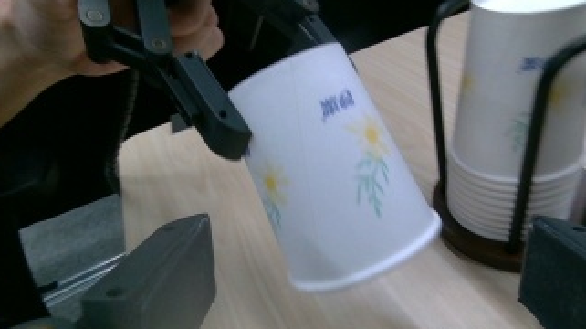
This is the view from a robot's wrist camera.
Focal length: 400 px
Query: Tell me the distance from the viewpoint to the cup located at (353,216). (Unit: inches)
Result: 5.7 inches
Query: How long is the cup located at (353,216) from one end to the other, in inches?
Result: 3.2 inches
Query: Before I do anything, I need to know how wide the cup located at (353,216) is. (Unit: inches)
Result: 2.1 inches
